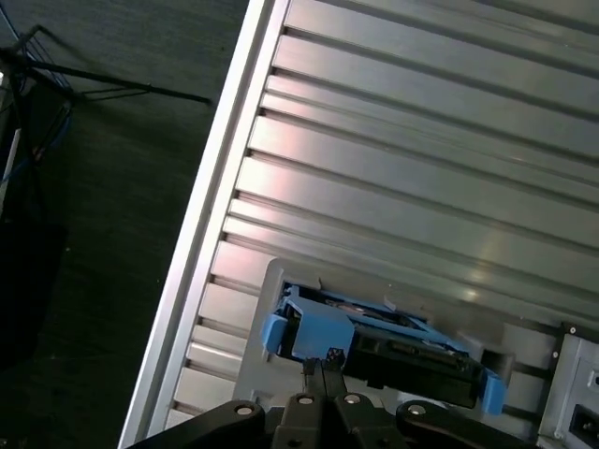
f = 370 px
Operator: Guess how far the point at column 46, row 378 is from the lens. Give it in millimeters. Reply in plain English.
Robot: In camera coordinates, the point at column 46, row 378 has a depth of 1145 millimeters.
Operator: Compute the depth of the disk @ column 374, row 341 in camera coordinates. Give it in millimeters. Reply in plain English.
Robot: The z-distance from the camera to the disk @ column 374, row 341 is 181 millimeters.
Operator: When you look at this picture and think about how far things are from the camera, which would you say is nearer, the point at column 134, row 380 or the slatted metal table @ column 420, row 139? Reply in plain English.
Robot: Looking at the point at column 134, row 380 and the slatted metal table @ column 420, row 139, what sits nearer the lens is the slatted metal table @ column 420, row 139.
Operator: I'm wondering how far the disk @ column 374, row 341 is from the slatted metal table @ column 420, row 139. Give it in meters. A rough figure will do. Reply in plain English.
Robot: The direct distance between the slatted metal table @ column 420, row 139 and the disk @ column 374, row 341 works out to 0.22 meters.
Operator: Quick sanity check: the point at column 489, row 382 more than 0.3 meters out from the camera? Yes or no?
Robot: no
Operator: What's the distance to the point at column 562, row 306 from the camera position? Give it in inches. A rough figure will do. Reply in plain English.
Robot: Measured from the camera, the point at column 562, row 306 is 13 inches away.
